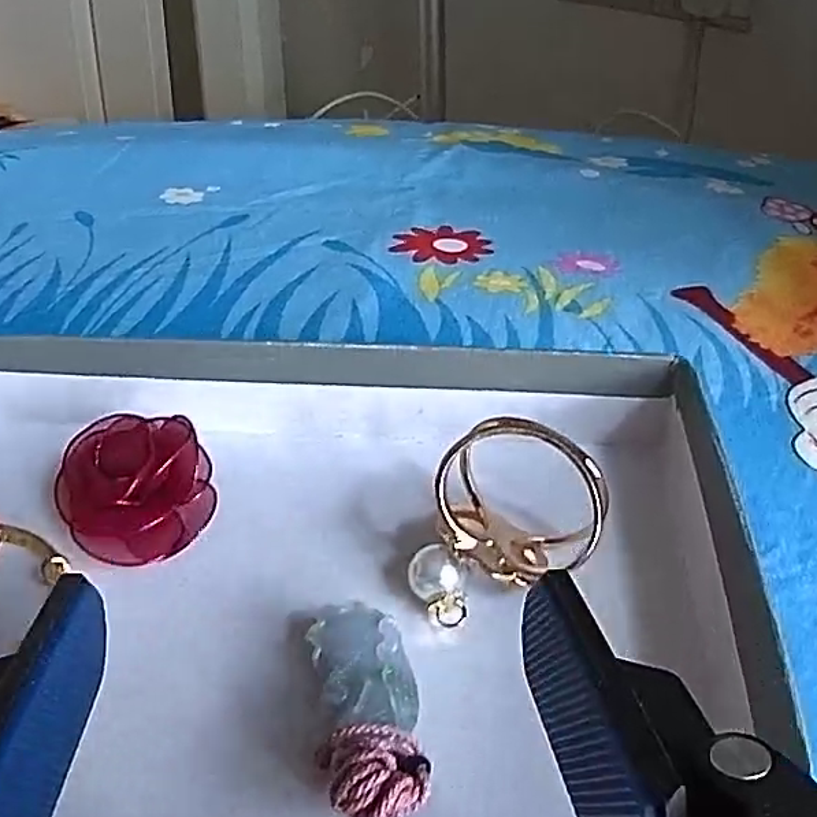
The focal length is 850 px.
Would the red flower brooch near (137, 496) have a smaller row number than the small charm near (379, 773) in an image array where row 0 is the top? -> yes
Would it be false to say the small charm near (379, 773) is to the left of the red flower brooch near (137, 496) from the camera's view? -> yes
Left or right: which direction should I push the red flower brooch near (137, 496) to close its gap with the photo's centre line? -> right
